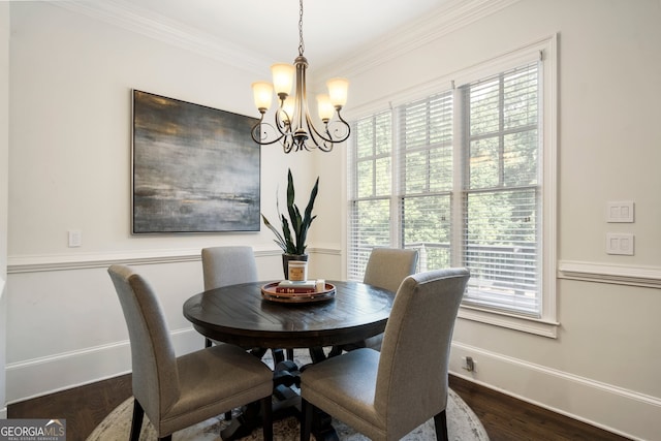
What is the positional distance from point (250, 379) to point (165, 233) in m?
1.79

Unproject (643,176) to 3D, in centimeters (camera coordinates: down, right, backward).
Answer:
(-24, 170, -186)

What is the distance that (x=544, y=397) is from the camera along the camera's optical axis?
220cm

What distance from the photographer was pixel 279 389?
7.18ft

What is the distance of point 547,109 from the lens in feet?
7.22

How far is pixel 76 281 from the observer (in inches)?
98.6

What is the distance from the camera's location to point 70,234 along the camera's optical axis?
248 cm

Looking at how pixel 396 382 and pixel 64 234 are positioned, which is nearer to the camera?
pixel 396 382

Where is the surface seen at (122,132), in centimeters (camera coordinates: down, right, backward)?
(-69, -164, -270)

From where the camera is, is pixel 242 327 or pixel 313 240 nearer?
pixel 242 327

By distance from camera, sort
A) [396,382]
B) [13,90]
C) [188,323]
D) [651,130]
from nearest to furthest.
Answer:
[396,382]
[651,130]
[13,90]
[188,323]

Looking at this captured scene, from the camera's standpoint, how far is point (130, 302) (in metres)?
1.39

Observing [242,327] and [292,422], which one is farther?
[292,422]

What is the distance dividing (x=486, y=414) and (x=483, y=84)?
2253mm

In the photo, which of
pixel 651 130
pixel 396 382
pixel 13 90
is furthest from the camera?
pixel 13 90

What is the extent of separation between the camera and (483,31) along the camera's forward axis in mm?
2539

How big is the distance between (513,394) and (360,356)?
132 cm

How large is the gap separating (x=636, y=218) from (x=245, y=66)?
3.33 meters

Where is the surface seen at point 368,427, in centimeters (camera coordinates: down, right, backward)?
(80, 15, -133)

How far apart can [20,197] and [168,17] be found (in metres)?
1.77

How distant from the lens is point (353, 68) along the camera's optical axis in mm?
3520

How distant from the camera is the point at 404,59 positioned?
308cm

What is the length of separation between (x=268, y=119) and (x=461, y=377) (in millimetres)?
3015
